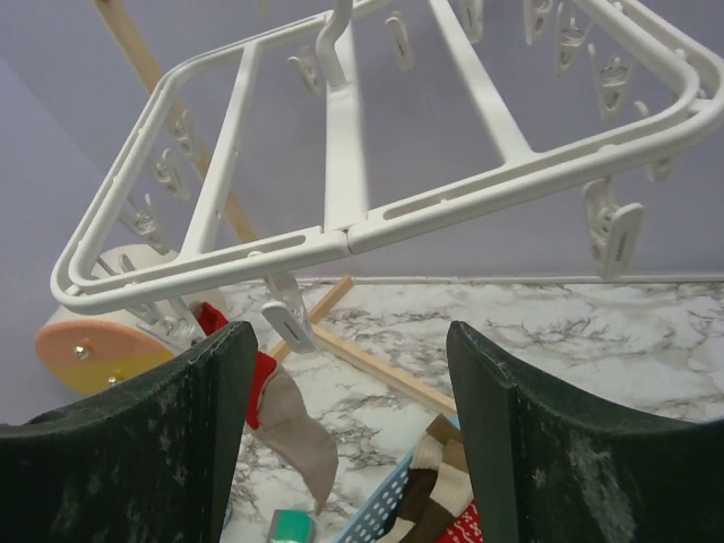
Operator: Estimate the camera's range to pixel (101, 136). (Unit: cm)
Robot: The camera is 77.6 centimeters from pixel (101, 136).
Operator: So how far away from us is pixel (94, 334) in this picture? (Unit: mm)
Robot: Maybe 599 millimeters.
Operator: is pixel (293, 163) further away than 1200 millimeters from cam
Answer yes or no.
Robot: No
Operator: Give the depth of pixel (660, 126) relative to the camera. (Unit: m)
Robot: Roughly 0.196 meters.
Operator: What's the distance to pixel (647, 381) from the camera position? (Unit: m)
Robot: I'd estimate 0.564 meters.
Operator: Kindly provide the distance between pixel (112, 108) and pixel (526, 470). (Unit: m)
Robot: Straight line: 0.841 meters.
